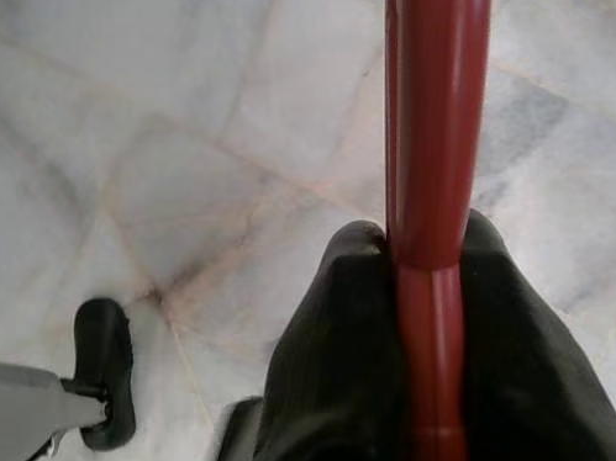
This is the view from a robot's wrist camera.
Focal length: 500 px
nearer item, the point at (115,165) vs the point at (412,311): The point at (412,311).
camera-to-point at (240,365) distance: 64.5 centimetres.
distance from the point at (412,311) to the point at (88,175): 68.5 centimetres.
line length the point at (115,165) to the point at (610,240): 64.4 centimetres.
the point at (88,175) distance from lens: 67.2 centimetres.
